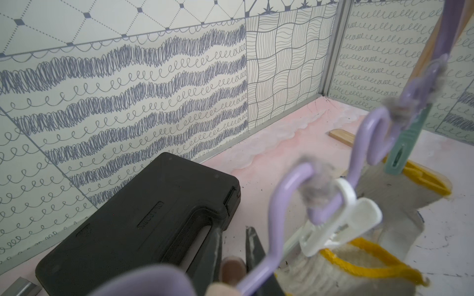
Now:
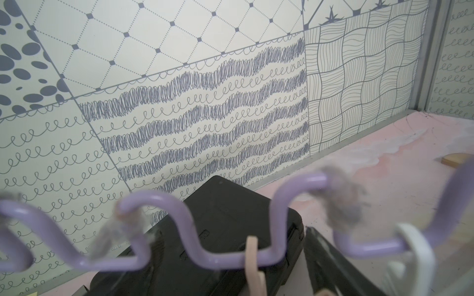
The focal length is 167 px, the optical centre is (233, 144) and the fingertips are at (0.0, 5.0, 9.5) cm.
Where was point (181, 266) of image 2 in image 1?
[139, 234]
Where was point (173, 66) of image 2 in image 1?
[109, 36]
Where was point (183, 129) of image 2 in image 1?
[125, 107]
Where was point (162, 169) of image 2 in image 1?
[103, 149]
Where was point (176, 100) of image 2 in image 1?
[115, 75]
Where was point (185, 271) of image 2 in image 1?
[143, 238]
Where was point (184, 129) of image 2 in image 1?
[127, 107]
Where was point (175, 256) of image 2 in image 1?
[132, 227]
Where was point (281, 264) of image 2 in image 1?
[224, 215]
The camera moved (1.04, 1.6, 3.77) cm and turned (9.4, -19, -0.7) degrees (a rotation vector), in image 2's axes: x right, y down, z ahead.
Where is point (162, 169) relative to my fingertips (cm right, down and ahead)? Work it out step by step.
In image 1: (103, 149)
Lens distortion: small
With the camera's turn undone = (103, 149) rotated by (-9.4, 19, 0.7) degrees = (174, 173)
Disparity in x = 174 − 162 = 12 px
Pixels from centre = 174 − 233 = -59 px
Depth = (focal length × move right − pixels from centre × move ahead) / disparity = (167 × 1.04 − (-59) × 3.77) / 12 = (173.68 − (-222.43)) / 12 = 396.11 / 12 = 33.0 cm
Right of the camera ≈ -14.1 cm
Down from the camera ≈ 4.8 cm
From the fingertips = (right, down, depth) − fingertips = (-14.1, 4.8, 33.0) − (0.0, 5.0, 9.5) = (-14.1, -0.2, 23.5) cm
Between the fingers? no
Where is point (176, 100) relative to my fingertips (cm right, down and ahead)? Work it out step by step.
In image 1: (115, 75)
Lens distortion: small
With the camera's turn undone = (115, 75) rotated by (-9.4, 19, 0.7) degrees = (188, 112)
Disparity in x = 188 − 176 = 12 px
Pixels from centre = 188 − 233 = -45 px
Depth = (focal length × move right − pixels from centre × move ahead) / disparity = (167 × 1.04 − (-45) × 3.77) / 12 = (173.68 − (-169.65)) / 12 = 343.33 / 12 = 28.6 cm
Right of the camera ≈ -9.9 cm
Down from the camera ≈ -7.1 cm
From the fingertips = (right, down, depth) − fingertips = (-9.9, -7.1, 28.6) − (0.0, 5.0, 9.5) = (-9.9, -12.1, 19.1) cm
Between the fingers? no
